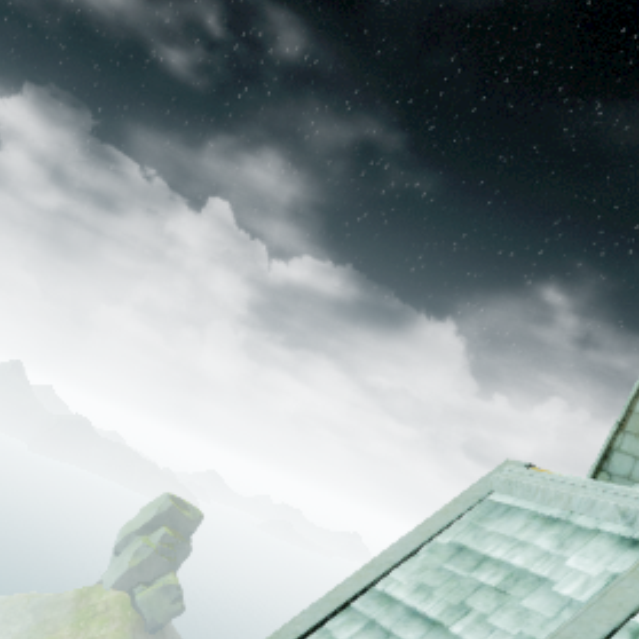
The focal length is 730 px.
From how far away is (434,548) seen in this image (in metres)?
12.0

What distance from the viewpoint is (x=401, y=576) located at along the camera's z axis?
11.6m

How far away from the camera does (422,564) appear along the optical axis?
11679mm

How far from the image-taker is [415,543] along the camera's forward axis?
1225cm

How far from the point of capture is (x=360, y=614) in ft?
36.4

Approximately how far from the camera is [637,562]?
9575mm

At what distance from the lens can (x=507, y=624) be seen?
9518 millimetres

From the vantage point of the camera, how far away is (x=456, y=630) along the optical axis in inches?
386
